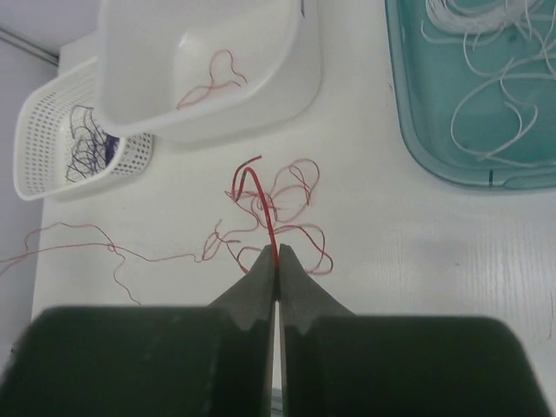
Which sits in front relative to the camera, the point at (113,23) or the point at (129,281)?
the point at (113,23)
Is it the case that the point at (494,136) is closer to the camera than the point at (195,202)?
yes
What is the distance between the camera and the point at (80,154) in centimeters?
75.6 cm
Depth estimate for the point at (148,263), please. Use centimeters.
62.0 cm
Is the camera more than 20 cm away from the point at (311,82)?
yes
